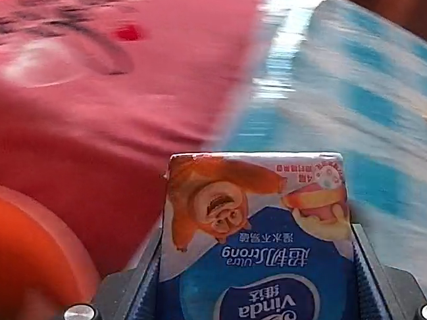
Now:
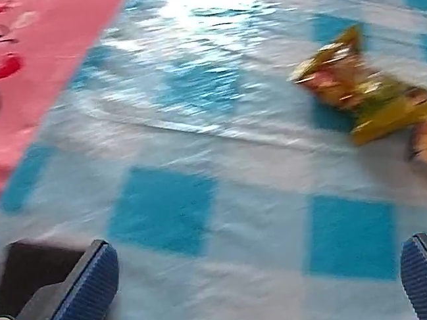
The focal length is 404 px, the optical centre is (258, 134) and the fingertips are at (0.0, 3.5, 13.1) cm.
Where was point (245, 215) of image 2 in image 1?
[422, 199]
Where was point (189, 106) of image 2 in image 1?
[368, 117]
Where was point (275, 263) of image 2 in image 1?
out of view
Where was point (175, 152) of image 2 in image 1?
[371, 146]
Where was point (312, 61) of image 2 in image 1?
out of view
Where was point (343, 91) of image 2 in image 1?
out of view
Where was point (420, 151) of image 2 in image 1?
out of view
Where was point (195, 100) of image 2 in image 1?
[370, 114]
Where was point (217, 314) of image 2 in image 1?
[424, 258]
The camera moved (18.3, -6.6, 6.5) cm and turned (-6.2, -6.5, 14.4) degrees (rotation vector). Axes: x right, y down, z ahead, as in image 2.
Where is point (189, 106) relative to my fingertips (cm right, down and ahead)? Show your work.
Same point in image 1: (368, 117)
Lens distortion: small
Corrected for the turn = (368, 117) rotated by (6.2, 6.5, -14.4) degrees = (407, 37)
Disparity in x = 407 − 189 = 218 px
Pixels from centre = 407 − 258 = 149 px
Depth = (focal length × move right − pixels from centre × move ahead) / disparity = (404 × 18.3 − 149 × 6.5) / 218 = (7393.2 − 968.5) / 218 = 6424.7 / 218 = 29.5 cm
Right of the camera = (x − centre x) × depth / focal length = (189 − 258) × 29.5 / 404 = -5.0 cm
Down from the camera = (y − centre y) × depth / focal length = (106 − 134) × 29.5 / 404 = -2.0 cm
Offset = (right, down, depth) − fingertips = (-5.0, -2.0, 29.5) − (0.0, 3.5, 13.1) = (-5.0, -5.5, 16.4) cm
Between the fingers? no
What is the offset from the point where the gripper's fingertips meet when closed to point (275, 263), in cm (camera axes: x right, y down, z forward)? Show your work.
Same point in image 1: out of view, so can't triangulate
Depth ≈ 21.3 cm
Right of the camera ≈ 0.9 cm
Down from the camera ≈ 7.0 cm
Offset = (right, down, depth) − fingertips = (0.9, 7.0, 21.3) − (0.0, 3.5, 13.1) = (0.9, 3.5, 8.2) cm
Between the fingers? no
